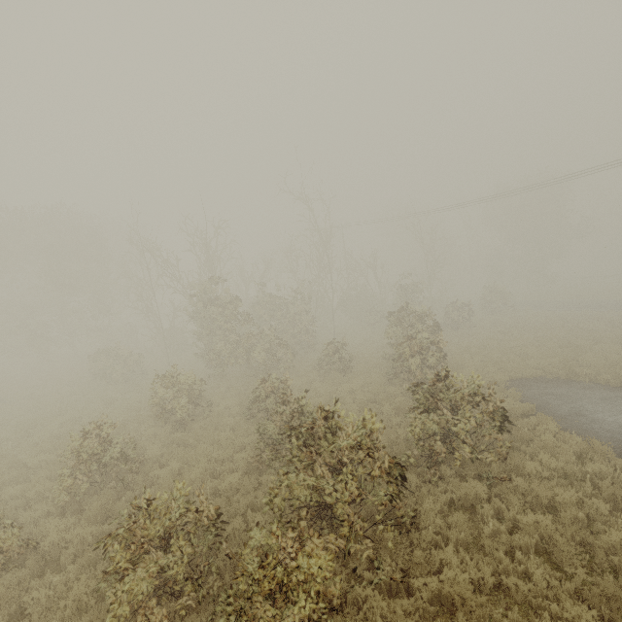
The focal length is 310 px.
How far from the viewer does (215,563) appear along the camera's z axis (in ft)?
20.5

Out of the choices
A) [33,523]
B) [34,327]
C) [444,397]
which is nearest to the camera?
[444,397]

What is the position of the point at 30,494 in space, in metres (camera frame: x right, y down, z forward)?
(-8.55, 5.59, 9.48)

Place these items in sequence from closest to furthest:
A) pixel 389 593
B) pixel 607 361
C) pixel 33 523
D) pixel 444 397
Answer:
1. pixel 389 593
2. pixel 444 397
3. pixel 33 523
4. pixel 607 361

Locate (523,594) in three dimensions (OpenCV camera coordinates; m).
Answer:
(3.69, 4.92, 5.40)

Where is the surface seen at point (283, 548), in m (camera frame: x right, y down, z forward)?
(-0.42, 3.60, 4.71)

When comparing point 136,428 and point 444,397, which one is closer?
point 444,397

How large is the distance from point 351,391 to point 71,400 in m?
16.5

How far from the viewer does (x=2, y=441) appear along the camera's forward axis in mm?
13781

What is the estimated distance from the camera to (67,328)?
3080cm

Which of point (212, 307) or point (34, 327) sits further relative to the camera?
point (34, 327)

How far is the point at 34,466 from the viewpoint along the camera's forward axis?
10891 millimetres

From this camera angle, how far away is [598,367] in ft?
46.6

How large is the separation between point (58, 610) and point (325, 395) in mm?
10541

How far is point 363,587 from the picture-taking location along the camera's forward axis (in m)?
5.82

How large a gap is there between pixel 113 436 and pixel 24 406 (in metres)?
13.0

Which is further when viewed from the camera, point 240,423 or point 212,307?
point 212,307

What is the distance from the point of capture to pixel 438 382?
27.6 feet

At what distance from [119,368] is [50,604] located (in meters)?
15.8

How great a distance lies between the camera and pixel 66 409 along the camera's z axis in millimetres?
15992

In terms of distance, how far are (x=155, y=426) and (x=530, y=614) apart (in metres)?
13.3

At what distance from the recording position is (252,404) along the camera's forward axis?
42.3 ft

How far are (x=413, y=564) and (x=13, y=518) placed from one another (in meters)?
10.5
